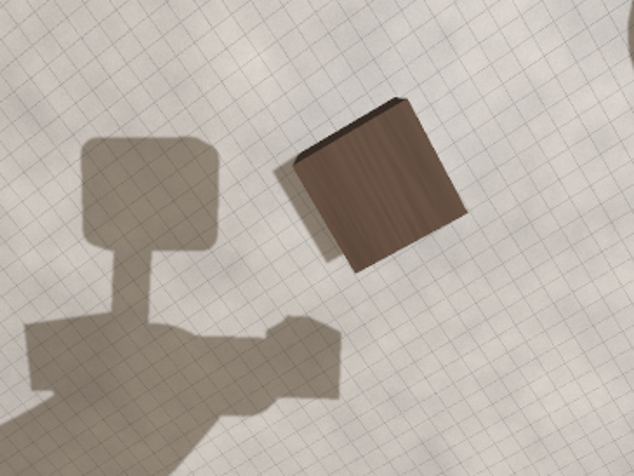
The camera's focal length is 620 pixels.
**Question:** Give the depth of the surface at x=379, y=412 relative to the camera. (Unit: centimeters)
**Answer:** It's roughly 30.8 centimetres from the lens.

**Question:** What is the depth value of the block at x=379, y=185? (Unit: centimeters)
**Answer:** Roughly 23.3 centimetres from the viewpoint.

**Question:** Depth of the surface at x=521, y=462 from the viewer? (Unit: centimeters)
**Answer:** Close to 31.2 centimetres.

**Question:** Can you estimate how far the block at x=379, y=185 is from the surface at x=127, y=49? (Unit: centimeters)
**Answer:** They're about 12.9 centimetres apart.

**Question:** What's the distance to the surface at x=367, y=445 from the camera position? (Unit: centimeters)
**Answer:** The surface at x=367, y=445 sits about 31.2 centimetres away.

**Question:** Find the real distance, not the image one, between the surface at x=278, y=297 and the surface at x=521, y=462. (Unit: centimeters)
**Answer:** Around 15.0 centimetres.

